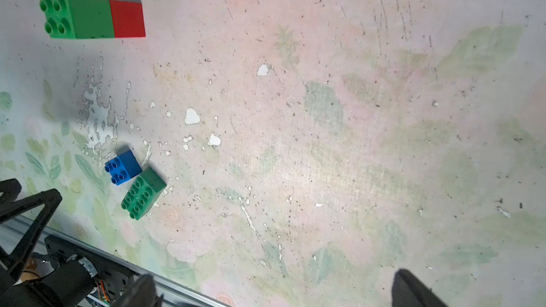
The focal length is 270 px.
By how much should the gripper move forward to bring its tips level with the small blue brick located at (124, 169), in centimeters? About 22.1 centimeters
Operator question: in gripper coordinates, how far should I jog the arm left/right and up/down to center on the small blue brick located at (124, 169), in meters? Left by 0.185 meters / down by 0.109 meters
